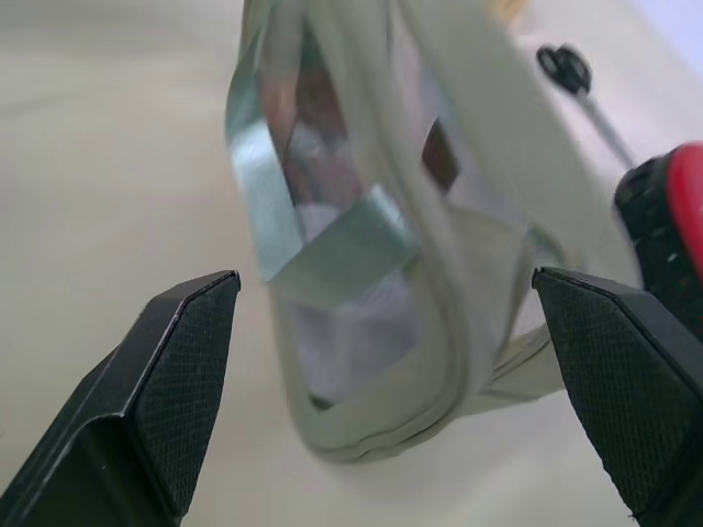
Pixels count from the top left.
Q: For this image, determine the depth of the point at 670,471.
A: approx. 2.4 in
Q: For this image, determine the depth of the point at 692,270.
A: approx. 11.3 in
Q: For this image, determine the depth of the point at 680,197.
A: approx. 12.0 in
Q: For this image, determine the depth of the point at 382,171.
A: approx. 4.7 in
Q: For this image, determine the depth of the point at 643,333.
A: approx. 2.6 in
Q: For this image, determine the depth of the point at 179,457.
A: approx. 2.6 in
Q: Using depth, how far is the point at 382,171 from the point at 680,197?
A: approx. 11.6 in
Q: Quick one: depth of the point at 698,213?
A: approx. 11.7 in
